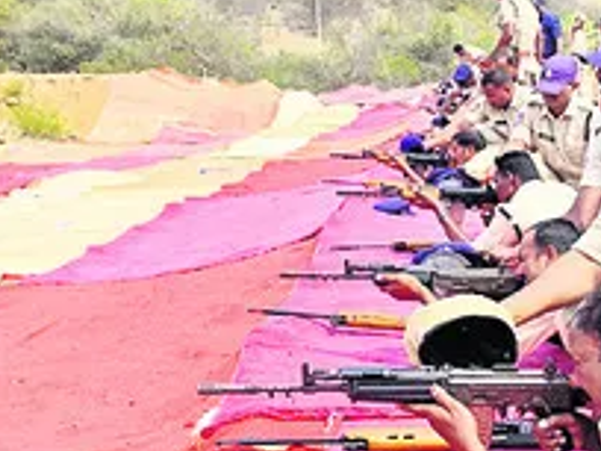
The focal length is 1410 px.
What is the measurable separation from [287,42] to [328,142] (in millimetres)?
21965

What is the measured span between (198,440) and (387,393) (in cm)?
77

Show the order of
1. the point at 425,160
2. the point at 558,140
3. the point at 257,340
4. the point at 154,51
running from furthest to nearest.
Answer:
1. the point at 154,51
2. the point at 425,160
3. the point at 558,140
4. the point at 257,340

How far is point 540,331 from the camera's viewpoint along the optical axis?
371cm

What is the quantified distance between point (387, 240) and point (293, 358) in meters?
2.37

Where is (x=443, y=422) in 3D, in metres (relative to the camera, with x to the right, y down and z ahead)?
(0.25, 0.35, 2.47)

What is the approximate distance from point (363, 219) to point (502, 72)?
5.62ft

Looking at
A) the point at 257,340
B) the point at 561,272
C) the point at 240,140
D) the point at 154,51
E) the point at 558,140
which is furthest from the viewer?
the point at 154,51

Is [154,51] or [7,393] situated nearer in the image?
[7,393]

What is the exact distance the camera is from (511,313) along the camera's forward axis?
10.0ft

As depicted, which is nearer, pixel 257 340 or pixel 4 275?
pixel 257 340

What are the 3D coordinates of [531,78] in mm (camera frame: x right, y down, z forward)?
(1590, -1015, 9566)

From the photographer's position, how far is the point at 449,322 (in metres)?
2.68

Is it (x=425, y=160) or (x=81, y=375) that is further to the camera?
(x=425, y=160)

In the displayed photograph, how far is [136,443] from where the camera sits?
3.80 metres

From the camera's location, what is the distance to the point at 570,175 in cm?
616

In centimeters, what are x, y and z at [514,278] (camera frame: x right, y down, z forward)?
(69, 17, 452)

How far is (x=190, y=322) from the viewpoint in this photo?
5.33m

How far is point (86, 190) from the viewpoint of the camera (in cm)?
1009

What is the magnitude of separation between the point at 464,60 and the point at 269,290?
7.90m

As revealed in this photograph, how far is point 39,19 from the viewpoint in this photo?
25.8m

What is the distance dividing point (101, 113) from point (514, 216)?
13861 millimetres

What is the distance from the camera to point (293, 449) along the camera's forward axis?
10.5 feet
